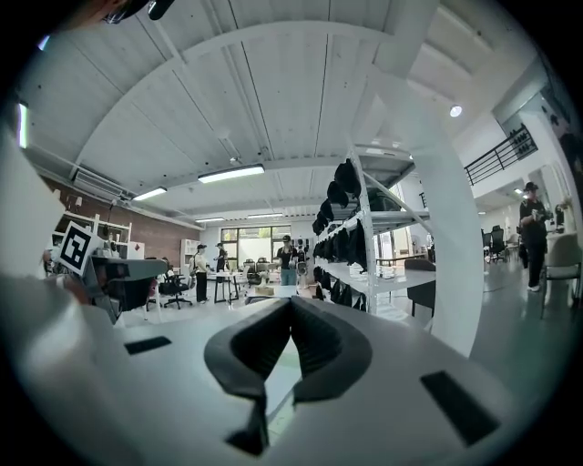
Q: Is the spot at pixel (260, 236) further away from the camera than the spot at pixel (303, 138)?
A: yes
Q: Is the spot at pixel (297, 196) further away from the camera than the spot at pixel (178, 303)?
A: yes
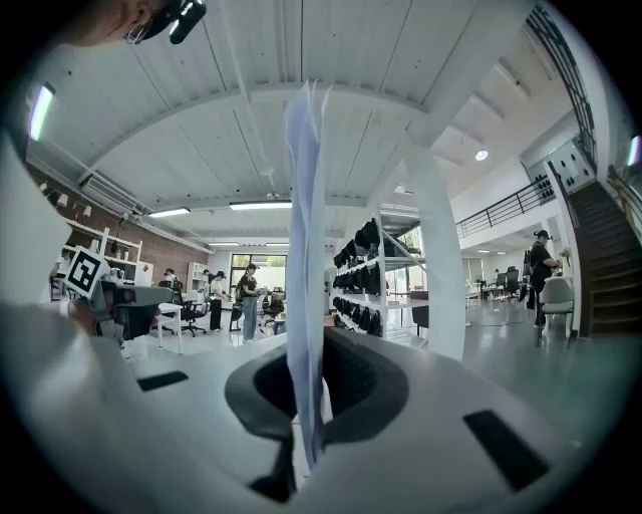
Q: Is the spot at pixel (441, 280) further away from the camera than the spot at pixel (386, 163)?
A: no
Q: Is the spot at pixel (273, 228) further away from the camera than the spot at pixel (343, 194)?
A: yes
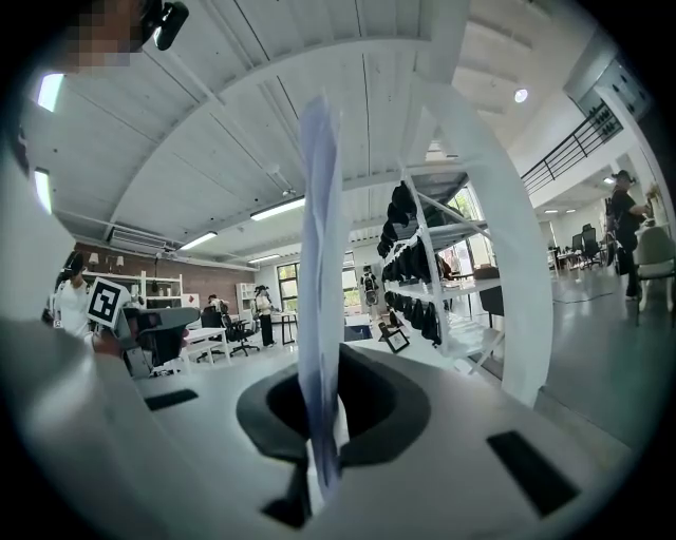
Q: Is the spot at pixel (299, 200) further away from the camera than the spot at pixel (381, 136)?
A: yes
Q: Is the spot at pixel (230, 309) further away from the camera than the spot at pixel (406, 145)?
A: yes
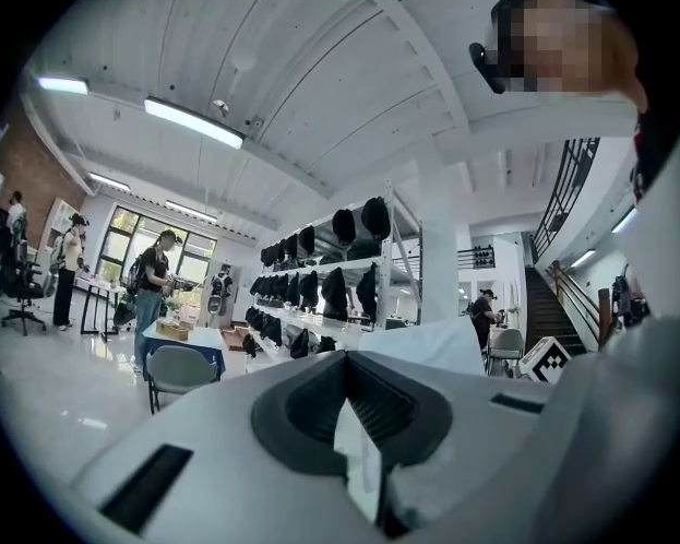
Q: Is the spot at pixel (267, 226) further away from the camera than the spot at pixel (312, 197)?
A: yes
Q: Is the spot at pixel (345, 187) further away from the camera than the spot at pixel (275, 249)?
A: yes
